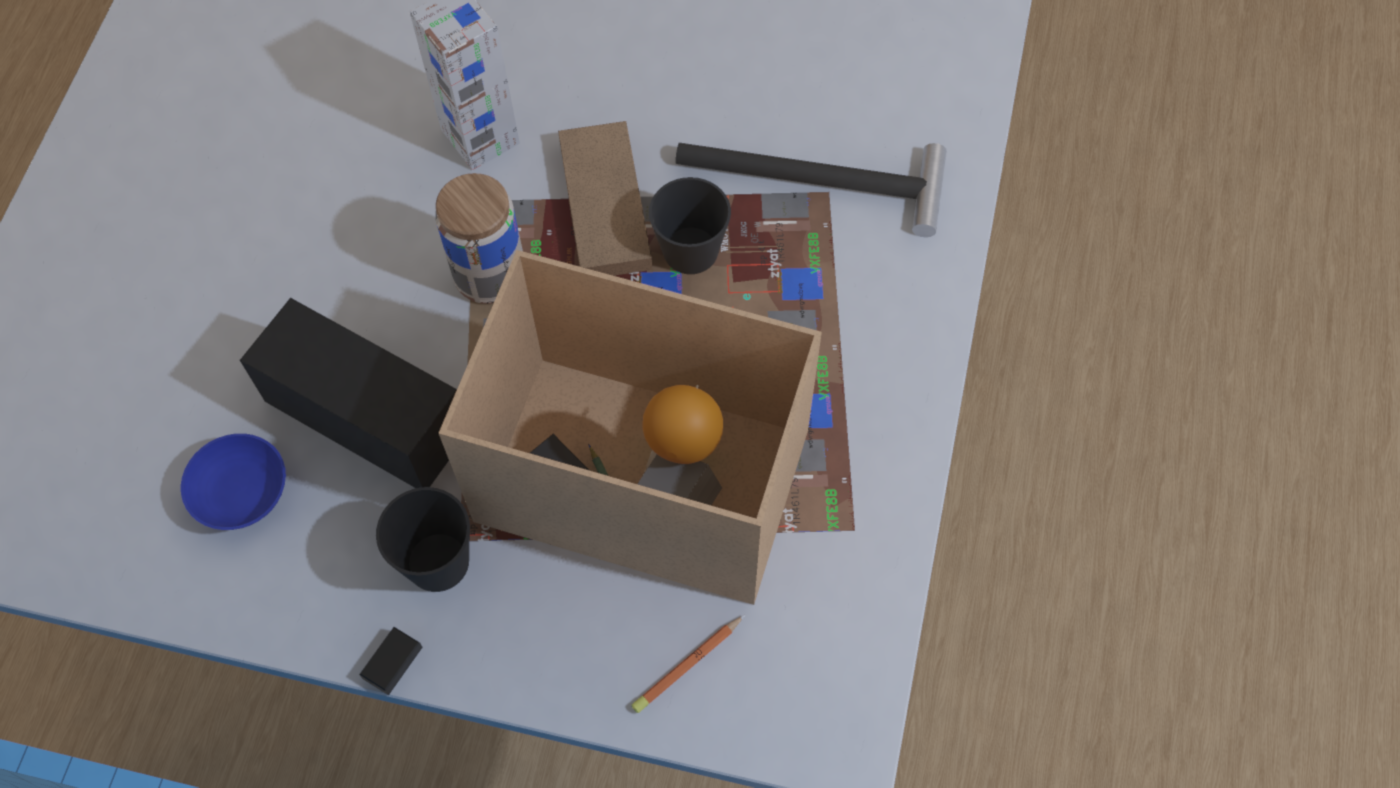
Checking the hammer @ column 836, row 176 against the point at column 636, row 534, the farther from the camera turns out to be the hammer @ column 836, row 176.
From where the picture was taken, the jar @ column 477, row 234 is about 1.54 m away.
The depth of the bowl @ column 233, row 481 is 1.57 m.
